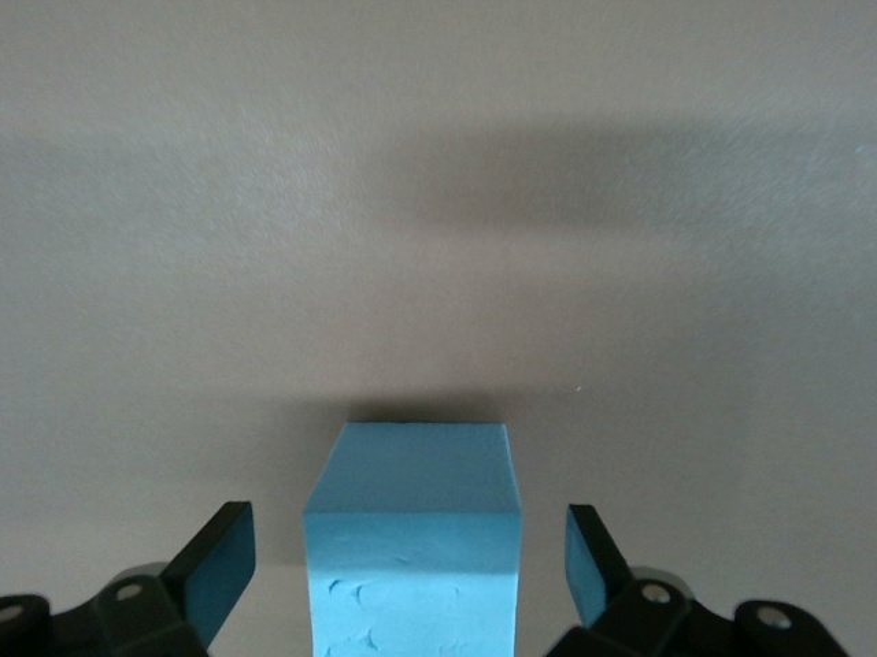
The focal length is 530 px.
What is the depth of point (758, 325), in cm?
18.6
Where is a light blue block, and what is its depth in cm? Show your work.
Pixel: (413, 513)
Opposite edges: (306, 539), (520, 539)
Apparent size = 520 - 306 = 214 px
True size ≈ 5.8 cm
Depth = focal length * true size / apparent size = 530 * 5.8 / 214 = 14.4 cm
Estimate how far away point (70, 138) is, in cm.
17.2
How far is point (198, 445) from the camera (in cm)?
20.1
